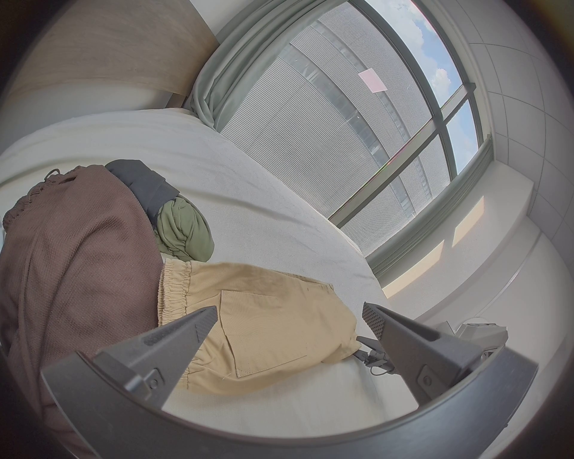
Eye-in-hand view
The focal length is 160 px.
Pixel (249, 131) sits one thousand four millimetres from the camera.
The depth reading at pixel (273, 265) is three hundred ninety-one millimetres.
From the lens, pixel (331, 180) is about one thousand three hundred thirty-seven millimetres away.
